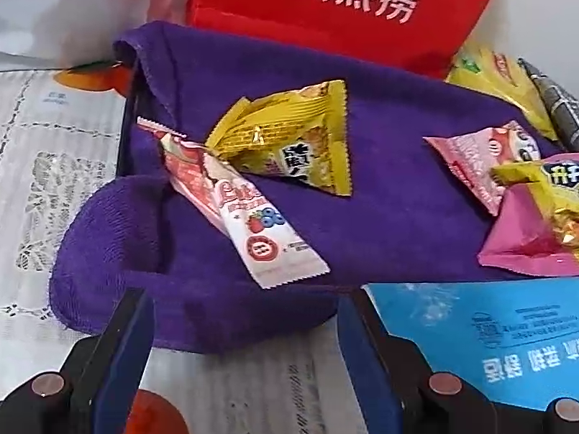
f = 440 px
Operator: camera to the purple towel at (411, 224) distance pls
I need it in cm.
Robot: 26.3 cm
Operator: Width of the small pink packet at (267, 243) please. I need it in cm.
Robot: 2.6 cm
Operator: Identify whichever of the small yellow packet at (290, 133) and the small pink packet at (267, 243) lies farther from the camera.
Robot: the small yellow packet
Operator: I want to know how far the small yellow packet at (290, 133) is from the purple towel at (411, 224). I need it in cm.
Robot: 10.2 cm
